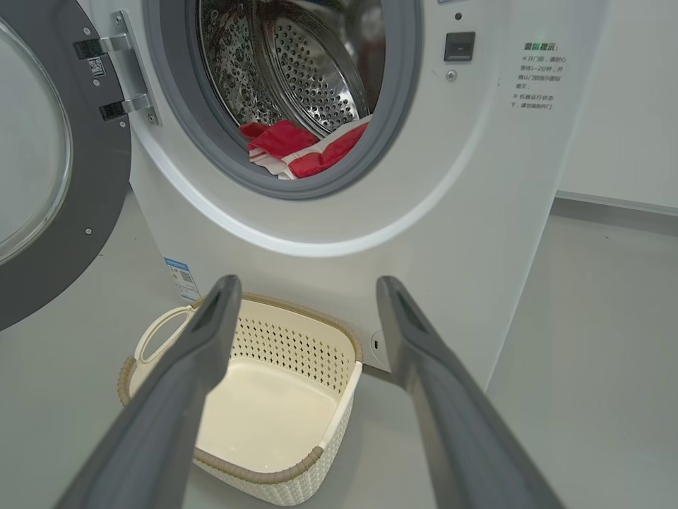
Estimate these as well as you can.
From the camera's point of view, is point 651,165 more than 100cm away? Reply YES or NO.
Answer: NO
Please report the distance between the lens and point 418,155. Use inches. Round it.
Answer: Around 13in
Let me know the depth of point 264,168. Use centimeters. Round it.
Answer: Around 44cm
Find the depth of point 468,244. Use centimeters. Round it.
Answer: Around 34cm
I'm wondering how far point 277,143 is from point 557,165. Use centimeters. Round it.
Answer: Around 31cm
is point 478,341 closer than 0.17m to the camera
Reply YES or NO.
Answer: NO
